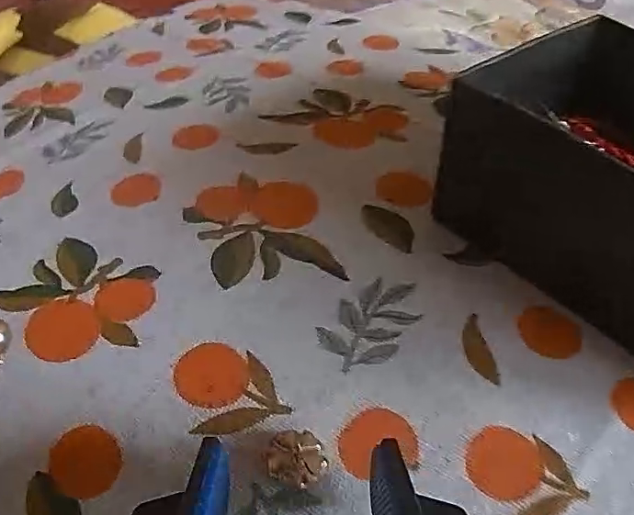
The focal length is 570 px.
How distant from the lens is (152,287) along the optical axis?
0.576ft

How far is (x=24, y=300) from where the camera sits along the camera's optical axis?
0.562 feet

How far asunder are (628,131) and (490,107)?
123 millimetres

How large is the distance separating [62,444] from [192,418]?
37 millimetres

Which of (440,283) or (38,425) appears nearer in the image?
(38,425)

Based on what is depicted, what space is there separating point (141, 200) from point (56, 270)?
0.144 ft

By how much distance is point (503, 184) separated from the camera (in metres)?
0.164

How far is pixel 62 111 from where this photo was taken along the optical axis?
0.865 feet

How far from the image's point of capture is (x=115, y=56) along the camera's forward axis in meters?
0.312

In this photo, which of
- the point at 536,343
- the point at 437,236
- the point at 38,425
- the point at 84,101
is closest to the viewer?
the point at 38,425

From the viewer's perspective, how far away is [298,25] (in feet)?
1.102

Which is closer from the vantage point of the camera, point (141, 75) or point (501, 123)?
point (501, 123)

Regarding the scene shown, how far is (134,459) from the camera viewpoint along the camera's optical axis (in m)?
0.132

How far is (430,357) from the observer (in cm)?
15.6

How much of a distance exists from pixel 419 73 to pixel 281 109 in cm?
8.1

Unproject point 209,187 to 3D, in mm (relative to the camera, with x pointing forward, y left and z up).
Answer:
(213, 41, 27)

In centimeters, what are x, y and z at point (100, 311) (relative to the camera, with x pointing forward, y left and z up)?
(16.8, 6.8, -1.6)

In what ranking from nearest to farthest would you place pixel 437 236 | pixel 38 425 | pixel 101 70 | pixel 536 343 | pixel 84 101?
pixel 38 425
pixel 536 343
pixel 437 236
pixel 84 101
pixel 101 70

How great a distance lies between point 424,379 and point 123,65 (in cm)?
25.1

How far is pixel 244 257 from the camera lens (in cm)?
18.5

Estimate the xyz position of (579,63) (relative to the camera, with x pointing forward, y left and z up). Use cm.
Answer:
(21.9, -11.4, 8.7)

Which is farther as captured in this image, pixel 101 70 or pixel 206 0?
pixel 206 0

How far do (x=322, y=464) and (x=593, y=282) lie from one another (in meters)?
0.096
